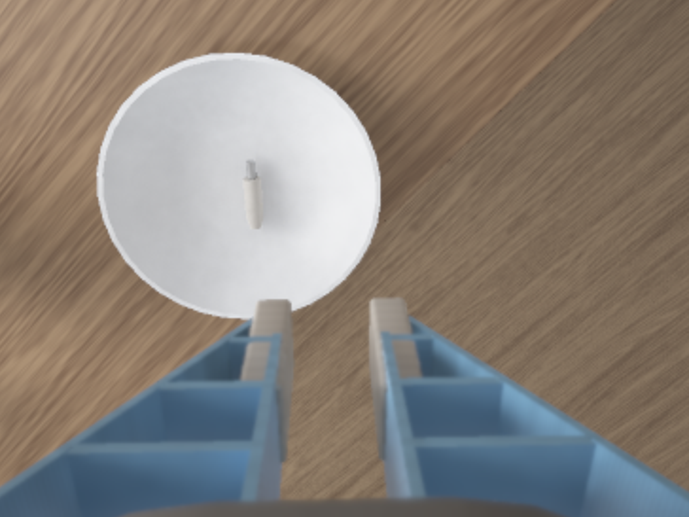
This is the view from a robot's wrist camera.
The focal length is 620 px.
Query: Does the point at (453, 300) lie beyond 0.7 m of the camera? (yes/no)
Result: yes
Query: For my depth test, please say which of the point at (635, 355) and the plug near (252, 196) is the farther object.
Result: the point at (635, 355)
